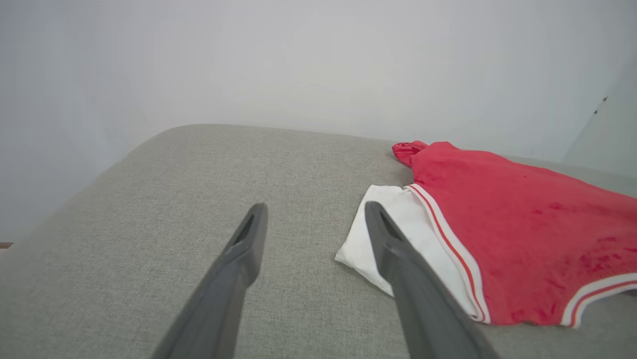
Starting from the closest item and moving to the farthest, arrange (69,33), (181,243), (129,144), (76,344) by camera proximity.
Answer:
(76,344) < (181,243) < (69,33) < (129,144)

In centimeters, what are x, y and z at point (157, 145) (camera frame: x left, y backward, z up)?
(27.2, -41.0, 5.0)

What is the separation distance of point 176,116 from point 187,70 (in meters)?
0.126

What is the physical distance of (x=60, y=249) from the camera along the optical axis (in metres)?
0.227

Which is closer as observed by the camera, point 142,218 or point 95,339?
point 95,339

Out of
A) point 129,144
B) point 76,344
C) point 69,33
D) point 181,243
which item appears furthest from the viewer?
point 129,144

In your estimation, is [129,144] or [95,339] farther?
[129,144]

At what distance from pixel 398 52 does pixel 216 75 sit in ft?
1.374

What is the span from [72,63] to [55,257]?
0.582 m

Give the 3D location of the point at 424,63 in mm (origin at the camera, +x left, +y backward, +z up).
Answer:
(-244, -549, 254)

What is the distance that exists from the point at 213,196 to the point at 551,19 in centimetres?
76.2

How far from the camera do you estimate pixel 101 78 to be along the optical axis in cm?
56.7

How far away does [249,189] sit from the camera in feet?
1.000

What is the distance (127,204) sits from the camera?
0.281 m

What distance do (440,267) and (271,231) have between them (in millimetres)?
162

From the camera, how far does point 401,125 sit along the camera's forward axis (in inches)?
24.66

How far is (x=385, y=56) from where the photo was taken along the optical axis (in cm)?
54.1

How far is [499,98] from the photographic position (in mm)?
589

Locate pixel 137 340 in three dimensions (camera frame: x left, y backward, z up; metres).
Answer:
(0.131, -0.171, -0.121)

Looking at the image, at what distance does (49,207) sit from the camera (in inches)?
22.88

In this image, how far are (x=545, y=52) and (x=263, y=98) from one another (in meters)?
0.665

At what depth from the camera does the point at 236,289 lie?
0.067 m

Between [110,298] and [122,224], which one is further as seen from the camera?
[122,224]
